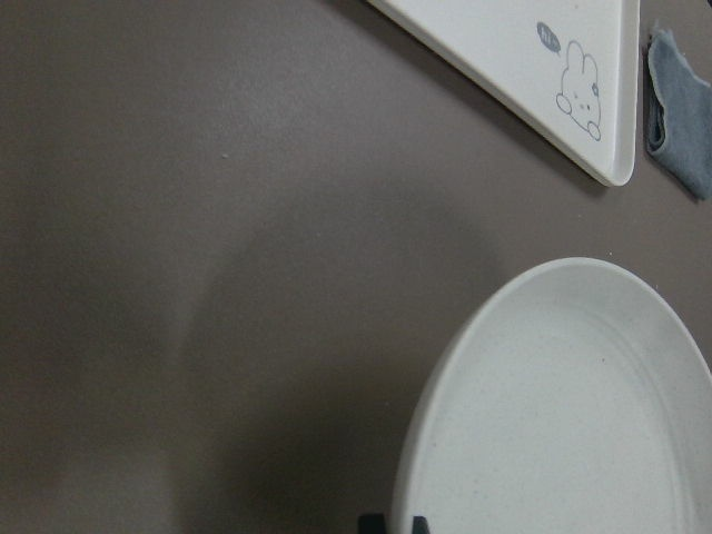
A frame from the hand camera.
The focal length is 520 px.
Question: How far back from the lens is the spot at (x=680, y=33)?
Answer: roughly 50.9 cm

Question: Distance from the spot at (x=334, y=377) to the spot at (x=21, y=216)?
Answer: roughly 12.1 cm

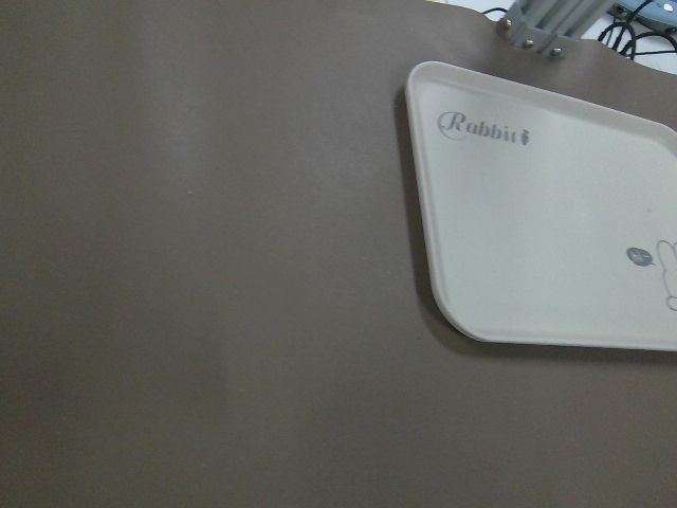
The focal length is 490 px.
Question: How far back from the lens is the spot at (x=637, y=365)?
Answer: roughly 35.1 cm

Question: Distance from the spot at (x=2, y=194) to the spot at (x=384, y=24)?
Answer: roughly 30.1 cm

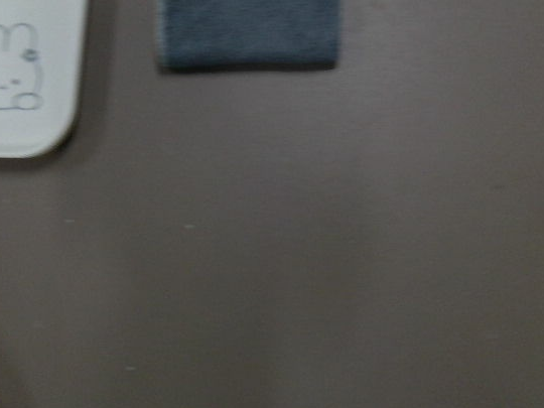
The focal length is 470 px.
Question: How far back from the lens is the spot at (x=424, y=32)?
Answer: roughly 31.5 cm

Question: Distance from the spot at (x=219, y=366) to the spot at (x=424, y=32)?
Answer: roughly 25.5 cm

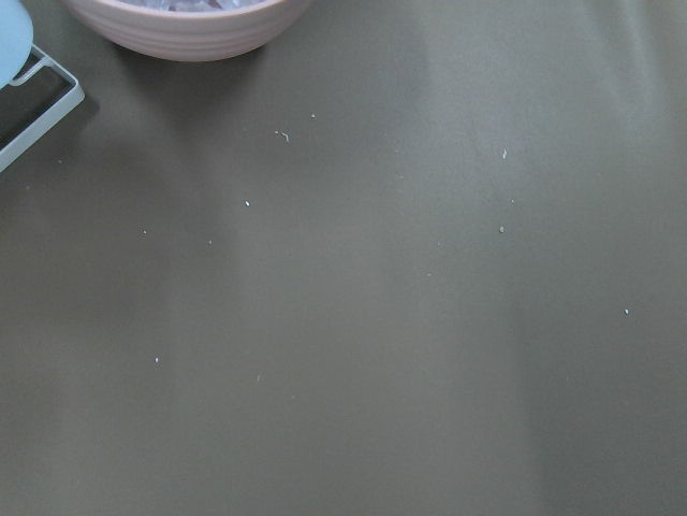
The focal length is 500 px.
Question: How far back from the lens is the spot at (x=603, y=320)?
Answer: roughly 36.3 cm

Question: Distance from the spot at (x=200, y=210) to the spot at (x=603, y=320)?
Answer: roughly 29.3 cm

